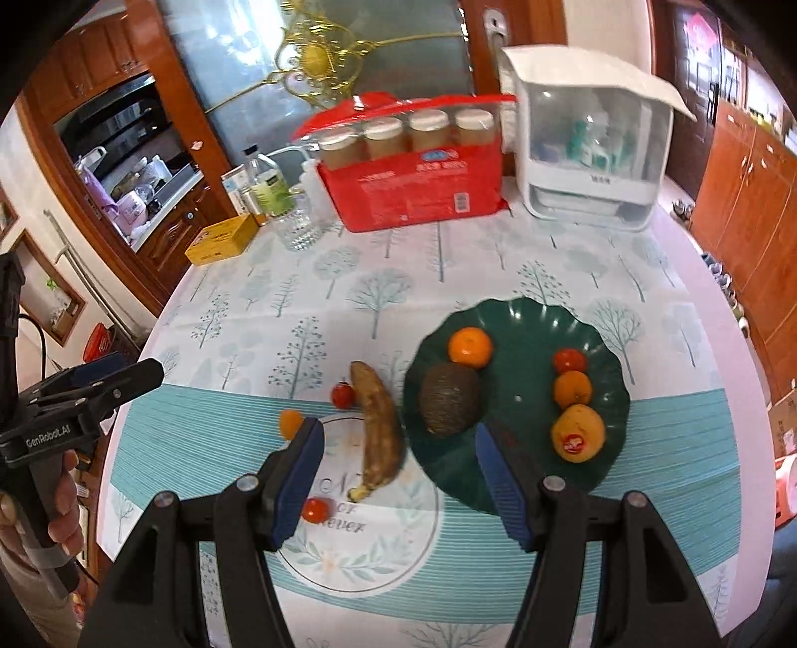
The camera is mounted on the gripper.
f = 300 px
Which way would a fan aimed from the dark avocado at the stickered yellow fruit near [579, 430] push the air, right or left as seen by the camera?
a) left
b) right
b
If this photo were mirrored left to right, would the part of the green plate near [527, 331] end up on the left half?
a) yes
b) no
a
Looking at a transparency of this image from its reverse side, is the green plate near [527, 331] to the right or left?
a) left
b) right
a
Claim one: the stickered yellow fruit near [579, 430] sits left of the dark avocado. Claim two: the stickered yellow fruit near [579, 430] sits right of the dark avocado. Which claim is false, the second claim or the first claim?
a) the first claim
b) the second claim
a
